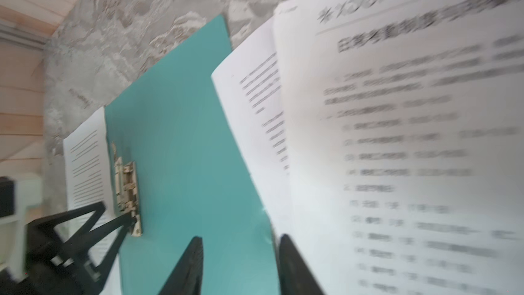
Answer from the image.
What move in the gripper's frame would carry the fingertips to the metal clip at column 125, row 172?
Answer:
0.163 m to the left, 0.104 m down and 0.189 m forward
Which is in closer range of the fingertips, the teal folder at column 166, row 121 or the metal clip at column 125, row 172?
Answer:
The teal folder
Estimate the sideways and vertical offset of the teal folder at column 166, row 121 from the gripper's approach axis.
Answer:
0.087 m to the left and 0.021 m down
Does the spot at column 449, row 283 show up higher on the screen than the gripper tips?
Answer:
No
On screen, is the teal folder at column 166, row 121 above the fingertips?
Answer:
Yes
